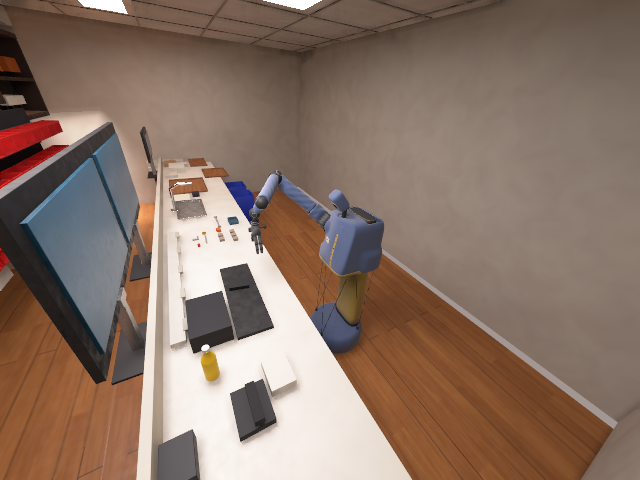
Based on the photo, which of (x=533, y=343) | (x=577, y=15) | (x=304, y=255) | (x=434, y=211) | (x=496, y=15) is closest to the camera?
(x=577, y=15)

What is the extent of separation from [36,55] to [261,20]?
3.497 meters

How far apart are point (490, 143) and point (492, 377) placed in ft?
7.419

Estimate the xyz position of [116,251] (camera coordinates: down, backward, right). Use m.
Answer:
(0.058, -1.227, -1.022)

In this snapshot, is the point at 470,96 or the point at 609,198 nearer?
the point at 609,198

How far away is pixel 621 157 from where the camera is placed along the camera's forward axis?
1.737 meters

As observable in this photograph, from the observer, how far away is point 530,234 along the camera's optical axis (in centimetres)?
229.7

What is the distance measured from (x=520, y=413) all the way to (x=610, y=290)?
1.216 meters

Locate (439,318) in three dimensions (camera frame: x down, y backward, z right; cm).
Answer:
(92.9, -289.3, 141.4)

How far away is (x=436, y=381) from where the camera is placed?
2.228 m

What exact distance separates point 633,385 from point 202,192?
4.770 m

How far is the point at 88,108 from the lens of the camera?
416.3cm

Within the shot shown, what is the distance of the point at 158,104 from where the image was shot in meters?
4.571

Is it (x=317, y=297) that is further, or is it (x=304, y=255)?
(x=304, y=255)

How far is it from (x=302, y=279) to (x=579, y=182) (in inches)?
113.51

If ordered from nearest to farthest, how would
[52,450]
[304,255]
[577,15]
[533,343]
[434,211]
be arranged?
[52,450] < [577,15] < [533,343] < [434,211] < [304,255]

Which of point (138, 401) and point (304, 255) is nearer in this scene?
point (138, 401)

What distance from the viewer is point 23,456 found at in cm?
161.6

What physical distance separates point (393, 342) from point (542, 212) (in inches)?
72.32

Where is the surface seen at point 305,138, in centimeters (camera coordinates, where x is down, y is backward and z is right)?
(-243.9, -587.5, -34.8)

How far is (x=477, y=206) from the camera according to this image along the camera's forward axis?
2.671 m

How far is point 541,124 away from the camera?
6.817 feet

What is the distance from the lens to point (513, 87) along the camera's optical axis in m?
2.196
